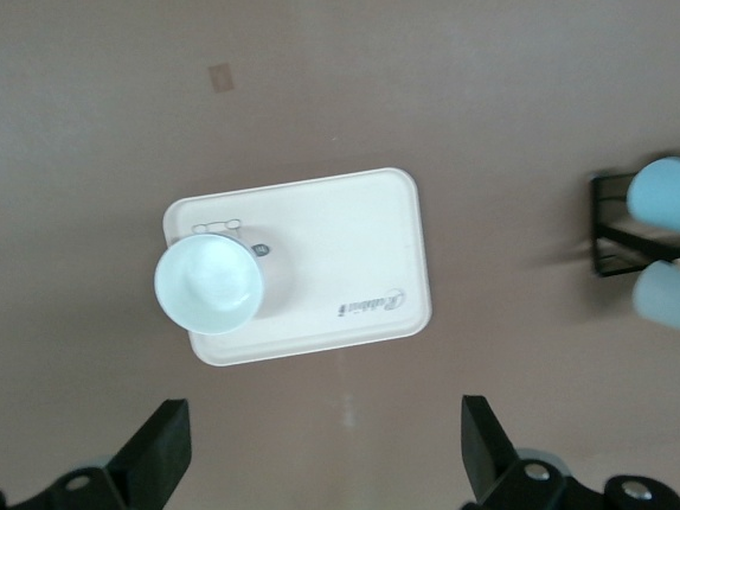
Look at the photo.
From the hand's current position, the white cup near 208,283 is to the left.
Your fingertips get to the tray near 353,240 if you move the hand 0.2 inches right, 0.6 inches up and 16.2 inches forward.
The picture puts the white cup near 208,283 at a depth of 21.9 inches.
